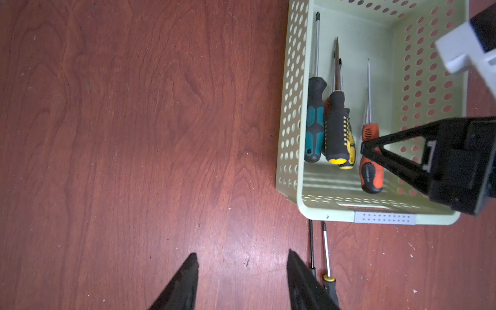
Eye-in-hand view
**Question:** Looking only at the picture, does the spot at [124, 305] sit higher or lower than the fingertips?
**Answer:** In the picture, the spot at [124, 305] appears lower than the fingertips.

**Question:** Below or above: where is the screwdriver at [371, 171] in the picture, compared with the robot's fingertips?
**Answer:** The screwdriver at [371, 171] appears above the robot's fingertips in the picture.

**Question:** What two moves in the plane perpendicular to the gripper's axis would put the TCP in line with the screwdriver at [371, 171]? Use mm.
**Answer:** You'd move 158 millimetres to the right and 26 millimetres down.

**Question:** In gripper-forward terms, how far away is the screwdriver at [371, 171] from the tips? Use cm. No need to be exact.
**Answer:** 12 centimetres.

